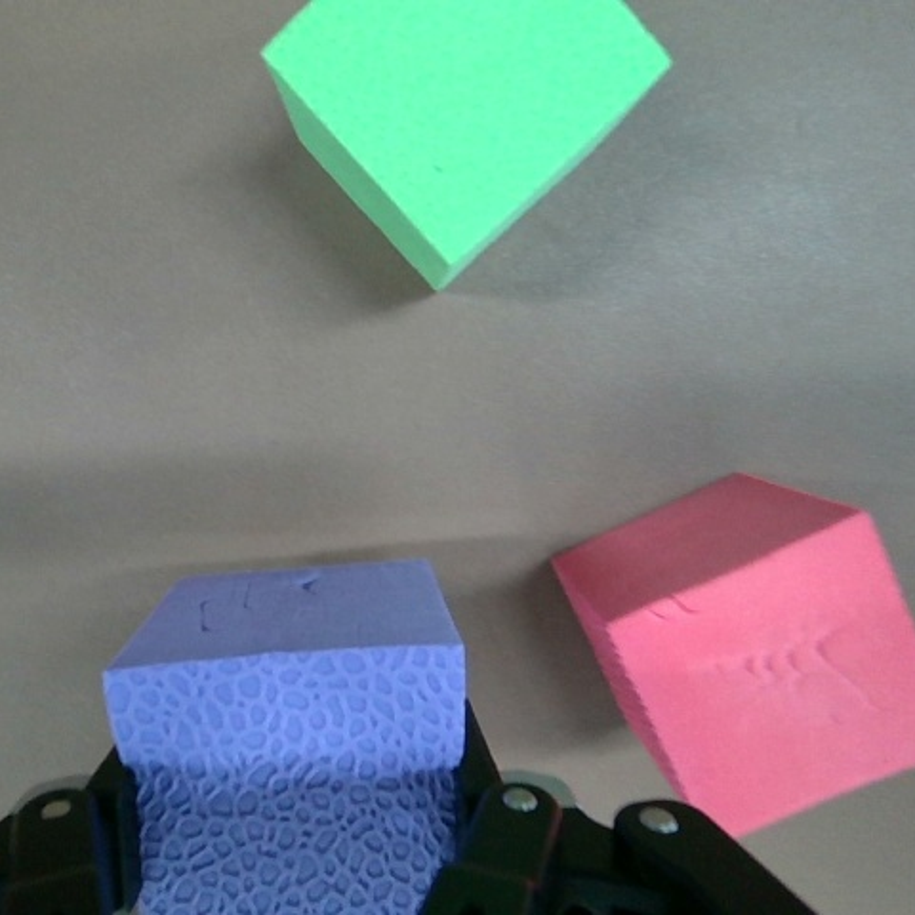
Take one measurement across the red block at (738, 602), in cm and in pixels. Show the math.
Physical size ≈ 8.2 cm
Edge pixels: (691, 494), (825, 802)
Apparent size = √((825 - 691)² + (802 - 494)²) = 336 px
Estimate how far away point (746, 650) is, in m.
0.16
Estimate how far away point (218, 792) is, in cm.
12.2
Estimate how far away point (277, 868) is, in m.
0.12
